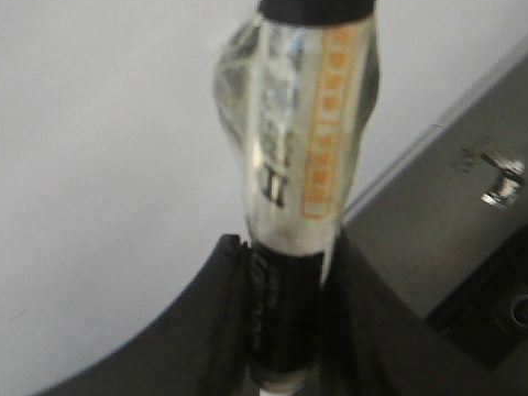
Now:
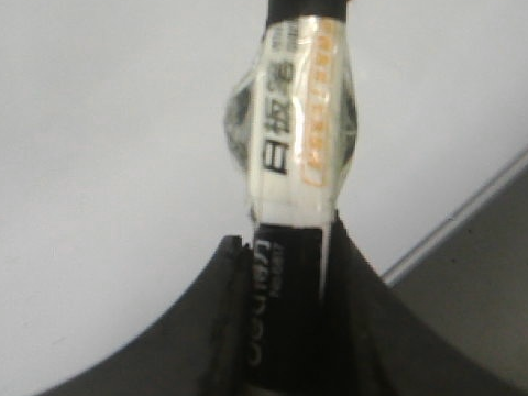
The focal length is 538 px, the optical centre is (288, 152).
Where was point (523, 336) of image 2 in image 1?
[445, 228]
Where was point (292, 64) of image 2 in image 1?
moved
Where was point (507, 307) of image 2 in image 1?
[431, 203]
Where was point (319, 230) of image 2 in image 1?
moved
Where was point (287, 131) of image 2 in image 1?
moved
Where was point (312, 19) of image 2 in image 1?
moved
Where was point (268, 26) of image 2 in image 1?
moved
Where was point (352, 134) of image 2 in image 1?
moved
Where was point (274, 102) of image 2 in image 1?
moved
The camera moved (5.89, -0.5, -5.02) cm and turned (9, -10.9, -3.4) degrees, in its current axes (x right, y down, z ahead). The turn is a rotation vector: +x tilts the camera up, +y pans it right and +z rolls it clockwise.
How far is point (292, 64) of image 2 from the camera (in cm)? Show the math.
Match in image 1: it moved, so can't triangulate
Depth ≈ 10.3 cm
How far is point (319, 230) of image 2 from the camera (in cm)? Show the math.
Match in image 1: it moved, so can't triangulate
Depth ≈ 10.4 cm
